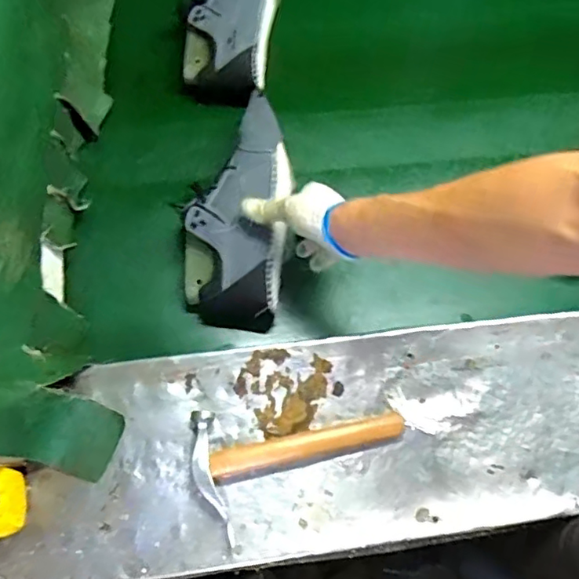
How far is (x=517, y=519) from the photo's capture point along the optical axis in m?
0.635

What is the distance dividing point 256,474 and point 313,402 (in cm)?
10.2

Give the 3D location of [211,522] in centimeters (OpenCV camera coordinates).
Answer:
(-8.3, 24.6, 61.4)

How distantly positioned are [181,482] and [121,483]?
0.064 meters

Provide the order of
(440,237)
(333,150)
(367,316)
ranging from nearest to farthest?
(440,237), (367,316), (333,150)

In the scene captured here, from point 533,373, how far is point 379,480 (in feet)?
0.749

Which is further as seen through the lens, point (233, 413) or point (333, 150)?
point (333, 150)

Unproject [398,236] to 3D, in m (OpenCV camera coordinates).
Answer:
(0.103, -0.050, 0.529)

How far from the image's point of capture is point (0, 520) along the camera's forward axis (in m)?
0.557

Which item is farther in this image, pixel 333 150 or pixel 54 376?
pixel 333 150

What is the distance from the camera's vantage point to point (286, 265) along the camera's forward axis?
30.12 inches

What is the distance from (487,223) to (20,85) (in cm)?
51.6

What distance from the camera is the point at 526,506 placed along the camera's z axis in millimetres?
642

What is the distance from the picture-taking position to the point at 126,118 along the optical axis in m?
0.837

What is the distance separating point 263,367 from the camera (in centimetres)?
66.7

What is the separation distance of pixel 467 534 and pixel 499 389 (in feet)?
0.547

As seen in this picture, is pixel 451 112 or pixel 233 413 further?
pixel 451 112

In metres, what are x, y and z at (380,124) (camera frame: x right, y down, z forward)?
(0.142, -0.258, 0.870)

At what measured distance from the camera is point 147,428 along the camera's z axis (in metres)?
0.638

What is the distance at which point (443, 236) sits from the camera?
1.614 feet

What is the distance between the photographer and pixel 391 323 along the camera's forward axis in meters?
0.760

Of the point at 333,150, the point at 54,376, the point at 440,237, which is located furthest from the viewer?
the point at 333,150

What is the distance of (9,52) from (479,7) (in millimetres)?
841
